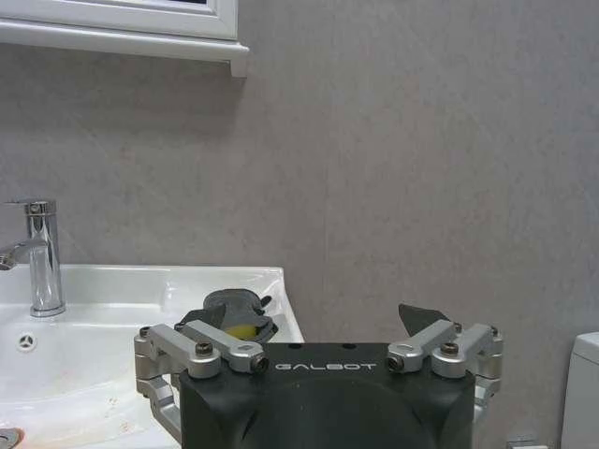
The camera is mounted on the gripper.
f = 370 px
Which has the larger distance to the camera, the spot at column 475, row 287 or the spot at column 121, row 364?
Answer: The spot at column 475, row 287
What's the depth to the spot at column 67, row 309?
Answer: 24.9 in
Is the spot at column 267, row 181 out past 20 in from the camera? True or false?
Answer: True
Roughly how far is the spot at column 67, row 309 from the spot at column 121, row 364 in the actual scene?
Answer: 6.1 in
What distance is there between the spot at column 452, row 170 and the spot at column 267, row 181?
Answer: 15.5 in
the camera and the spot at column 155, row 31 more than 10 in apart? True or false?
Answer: True
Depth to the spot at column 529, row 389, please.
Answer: 33.1 in
